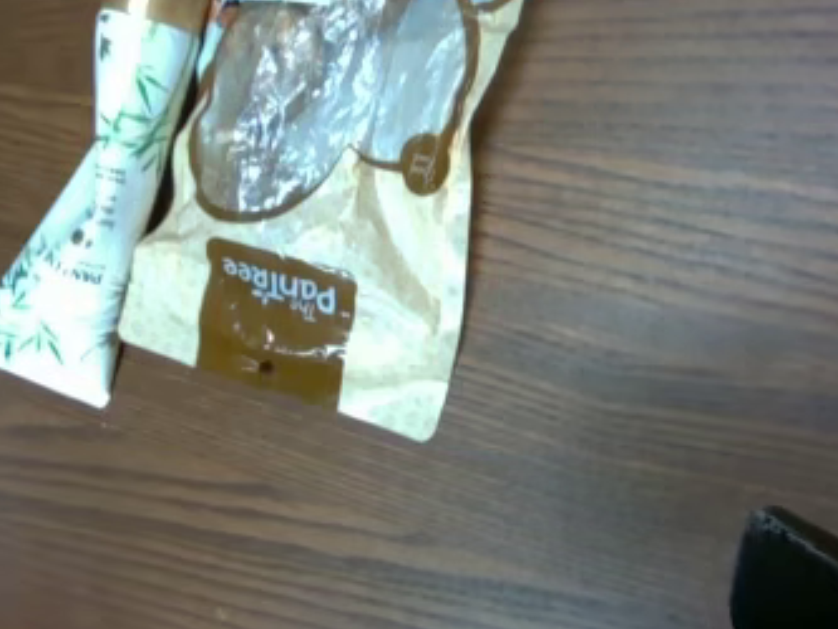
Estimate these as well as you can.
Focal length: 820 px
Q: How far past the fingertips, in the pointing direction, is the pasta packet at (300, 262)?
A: around 23.8 centimetres
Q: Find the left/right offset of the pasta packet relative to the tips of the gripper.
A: left 1.6 centimetres
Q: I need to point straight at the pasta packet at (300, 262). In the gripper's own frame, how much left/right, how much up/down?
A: left 1.6 centimetres; down 7.6 centimetres
